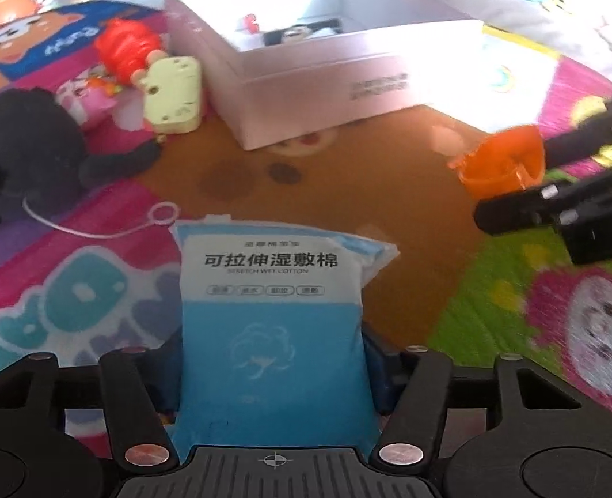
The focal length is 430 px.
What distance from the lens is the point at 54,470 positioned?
5.2 cm

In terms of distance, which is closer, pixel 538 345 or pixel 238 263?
pixel 238 263

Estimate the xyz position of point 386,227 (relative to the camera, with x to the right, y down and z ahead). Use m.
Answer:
(0.043, -0.011, 0.226)

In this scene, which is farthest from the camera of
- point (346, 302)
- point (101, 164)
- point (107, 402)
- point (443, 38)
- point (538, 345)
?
point (443, 38)

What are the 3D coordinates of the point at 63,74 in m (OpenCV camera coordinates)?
(-0.217, -0.156, 0.321)

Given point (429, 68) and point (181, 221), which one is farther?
point (429, 68)

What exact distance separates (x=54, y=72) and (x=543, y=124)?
16.88 inches

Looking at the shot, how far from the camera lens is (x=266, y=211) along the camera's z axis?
231 mm

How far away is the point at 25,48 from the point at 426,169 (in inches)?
16.02

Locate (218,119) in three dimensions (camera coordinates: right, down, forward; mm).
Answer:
(-60, -90, 285)

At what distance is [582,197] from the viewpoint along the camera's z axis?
127 millimetres

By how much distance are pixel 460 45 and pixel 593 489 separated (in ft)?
1.004

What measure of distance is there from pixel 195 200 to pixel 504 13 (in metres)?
0.819

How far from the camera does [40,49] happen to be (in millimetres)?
342

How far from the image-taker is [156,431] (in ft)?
0.218

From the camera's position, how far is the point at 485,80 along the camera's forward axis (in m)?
0.337

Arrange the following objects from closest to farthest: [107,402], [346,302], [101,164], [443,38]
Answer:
[107,402], [346,302], [101,164], [443,38]

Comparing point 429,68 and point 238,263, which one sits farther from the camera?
point 429,68

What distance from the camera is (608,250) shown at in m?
0.121

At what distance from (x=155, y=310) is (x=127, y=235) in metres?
0.052

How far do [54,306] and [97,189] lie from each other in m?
0.084

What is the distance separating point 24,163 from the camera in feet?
0.597

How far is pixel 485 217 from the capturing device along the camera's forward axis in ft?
0.586
